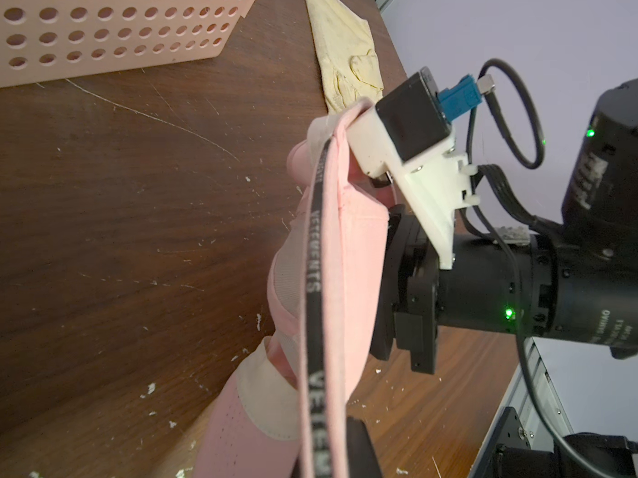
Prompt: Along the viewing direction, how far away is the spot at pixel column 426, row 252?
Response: 17.5 cm.

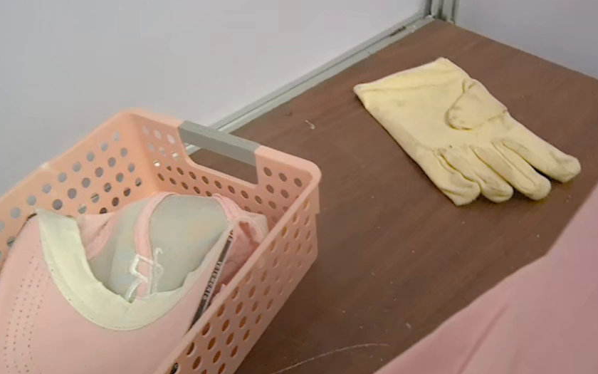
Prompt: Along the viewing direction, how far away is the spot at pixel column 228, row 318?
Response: 31.6 cm.

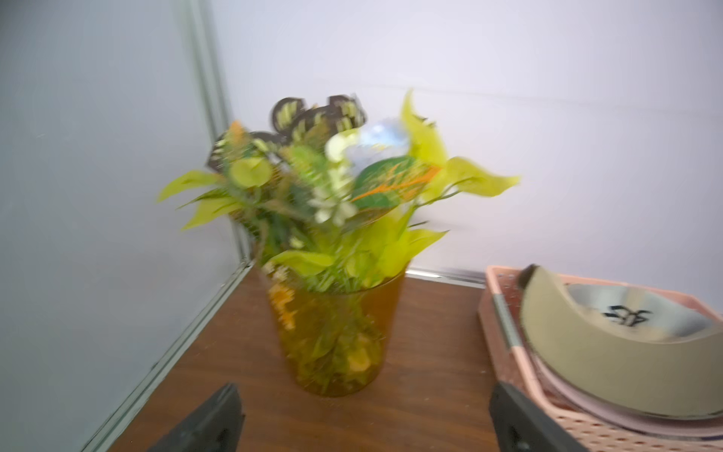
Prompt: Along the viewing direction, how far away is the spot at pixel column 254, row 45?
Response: 35.4 cm.

